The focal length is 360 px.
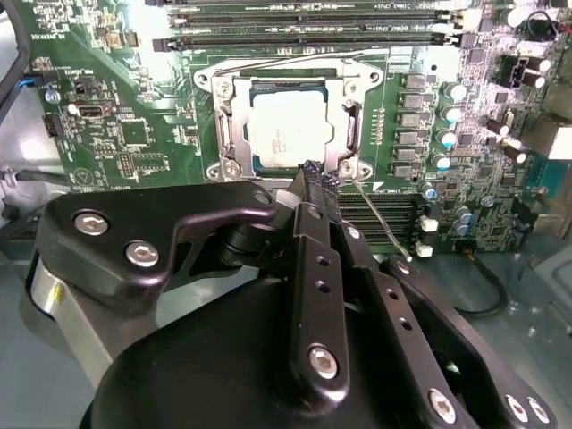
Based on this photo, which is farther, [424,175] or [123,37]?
[424,175]

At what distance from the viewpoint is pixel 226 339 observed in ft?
0.217

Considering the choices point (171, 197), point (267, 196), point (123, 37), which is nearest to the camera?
point (171, 197)

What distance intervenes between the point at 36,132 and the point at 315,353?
24.4 cm

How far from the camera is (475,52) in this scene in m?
0.185

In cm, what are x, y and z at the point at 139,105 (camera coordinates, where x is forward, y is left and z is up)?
(20.3, 8.3, 6.1)

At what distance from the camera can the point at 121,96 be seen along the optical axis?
0.657 feet

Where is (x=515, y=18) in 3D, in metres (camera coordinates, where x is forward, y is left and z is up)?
(0.171, -0.112, 0.095)

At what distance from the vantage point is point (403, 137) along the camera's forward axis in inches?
7.96

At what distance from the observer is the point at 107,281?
0.213ft

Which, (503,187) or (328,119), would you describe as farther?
(503,187)

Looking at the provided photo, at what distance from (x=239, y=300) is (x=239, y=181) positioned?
0.047 m

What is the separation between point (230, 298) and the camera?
7.6cm

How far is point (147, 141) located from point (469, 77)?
187mm

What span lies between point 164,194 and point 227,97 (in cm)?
11.9

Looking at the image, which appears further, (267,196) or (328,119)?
(328,119)

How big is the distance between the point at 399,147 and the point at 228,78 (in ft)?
0.345

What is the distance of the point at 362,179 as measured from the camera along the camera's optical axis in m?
0.221

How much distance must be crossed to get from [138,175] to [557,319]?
247 millimetres

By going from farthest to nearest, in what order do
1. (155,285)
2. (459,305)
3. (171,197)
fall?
(459,305) > (171,197) > (155,285)

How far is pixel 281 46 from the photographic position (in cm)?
18.4

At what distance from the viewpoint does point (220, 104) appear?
198mm

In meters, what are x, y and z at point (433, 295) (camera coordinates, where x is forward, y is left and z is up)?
(0.110, -0.047, -0.026)
